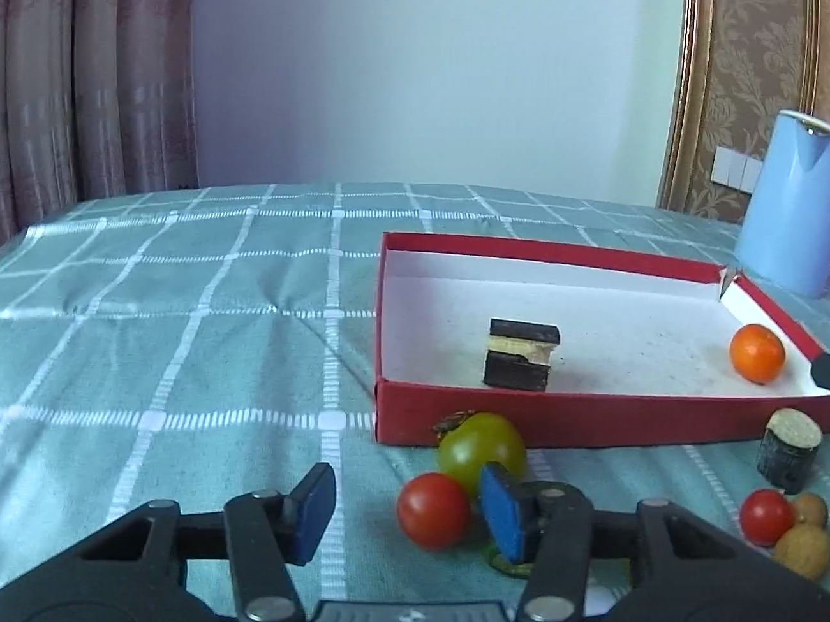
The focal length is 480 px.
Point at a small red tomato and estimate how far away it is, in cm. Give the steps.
Location: (432, 505)
Opposite edges: (408, 537), (459, 485)
Size in the image = sqrt((459 - 408)^2 + (537 - 485)^2) = 73 px
Actual size ≈ 2.5 cm
Depth = focal length * actual size / size in the image = 480 * 2.5 / 73 = 16.4 cm
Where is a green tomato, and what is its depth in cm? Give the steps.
Location: (486, 438)
Opposite edges: (440, 470), (520, 435)
Size in the image = sqrt((520 - 440)^2 + (470 - 435)^2) = 87 px
Actual size ≈ 3.3 cm
Depth = focal length * actual size / size in the image = 480 * 3.3 / 87 = 18.2 cm
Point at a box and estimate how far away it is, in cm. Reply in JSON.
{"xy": [642, 369], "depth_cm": 26.9}
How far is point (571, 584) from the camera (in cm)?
6.6
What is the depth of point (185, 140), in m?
1.093
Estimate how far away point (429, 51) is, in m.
0.952
